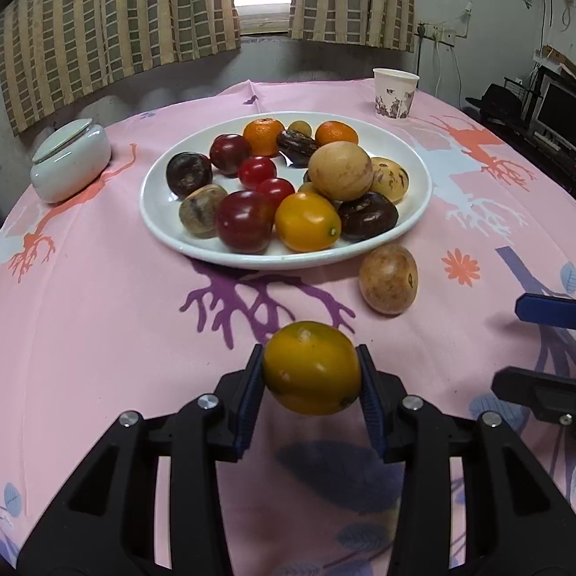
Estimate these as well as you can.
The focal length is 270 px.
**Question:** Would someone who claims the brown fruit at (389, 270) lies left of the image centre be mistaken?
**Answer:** yes

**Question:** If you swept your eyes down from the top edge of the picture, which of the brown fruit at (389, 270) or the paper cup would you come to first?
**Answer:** the paper cup

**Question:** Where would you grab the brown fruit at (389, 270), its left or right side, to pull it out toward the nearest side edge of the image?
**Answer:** right

